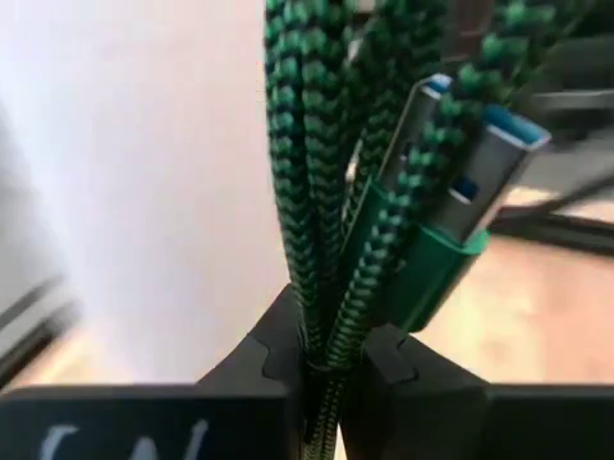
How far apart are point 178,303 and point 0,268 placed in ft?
6.762

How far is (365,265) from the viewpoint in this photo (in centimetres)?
6.7

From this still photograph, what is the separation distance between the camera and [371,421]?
0.069 m

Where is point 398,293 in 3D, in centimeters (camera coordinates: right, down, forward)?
(1.6, 1.1, 7.3)

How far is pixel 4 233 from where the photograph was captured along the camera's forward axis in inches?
78.42

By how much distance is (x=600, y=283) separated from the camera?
0.589 metres

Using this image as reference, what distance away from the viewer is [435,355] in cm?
7.0

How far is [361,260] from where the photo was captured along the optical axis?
0.225 ft

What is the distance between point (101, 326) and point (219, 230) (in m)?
0.079

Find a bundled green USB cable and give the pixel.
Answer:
[334, 192]

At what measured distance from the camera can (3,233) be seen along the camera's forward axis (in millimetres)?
1991

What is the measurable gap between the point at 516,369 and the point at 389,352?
0.459 m

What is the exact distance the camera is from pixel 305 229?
0.217 feet

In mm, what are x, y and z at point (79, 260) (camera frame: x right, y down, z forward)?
(-102, 14, 179)

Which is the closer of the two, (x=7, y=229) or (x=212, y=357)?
(x=212, y=357)

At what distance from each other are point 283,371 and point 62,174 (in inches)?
5.59

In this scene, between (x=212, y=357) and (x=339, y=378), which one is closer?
(x=339, y=378)
